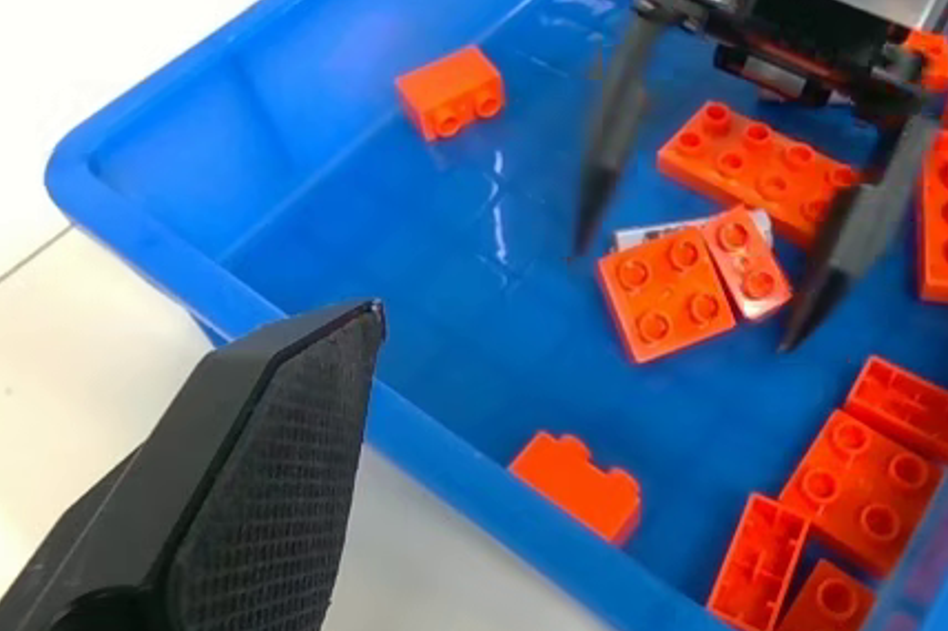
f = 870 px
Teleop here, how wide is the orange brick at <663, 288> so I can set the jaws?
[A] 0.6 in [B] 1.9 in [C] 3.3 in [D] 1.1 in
[D] 1.1 in
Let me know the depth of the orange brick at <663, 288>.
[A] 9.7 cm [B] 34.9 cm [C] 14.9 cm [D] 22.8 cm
[D] 22.8 cm
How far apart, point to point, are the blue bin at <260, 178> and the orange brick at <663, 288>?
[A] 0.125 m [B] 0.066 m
[A] 0.125 m
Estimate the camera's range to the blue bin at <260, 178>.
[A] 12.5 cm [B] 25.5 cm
[B] 25.5 cm
